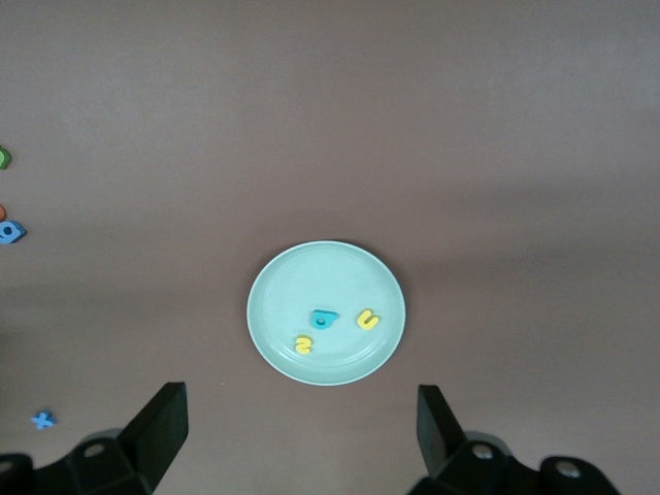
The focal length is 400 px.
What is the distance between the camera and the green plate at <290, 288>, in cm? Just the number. 51
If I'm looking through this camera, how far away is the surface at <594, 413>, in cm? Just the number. 56
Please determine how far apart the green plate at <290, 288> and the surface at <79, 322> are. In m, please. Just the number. 0.29
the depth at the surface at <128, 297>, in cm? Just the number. 52
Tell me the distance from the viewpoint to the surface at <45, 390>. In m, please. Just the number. 0.56
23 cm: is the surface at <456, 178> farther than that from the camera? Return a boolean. true
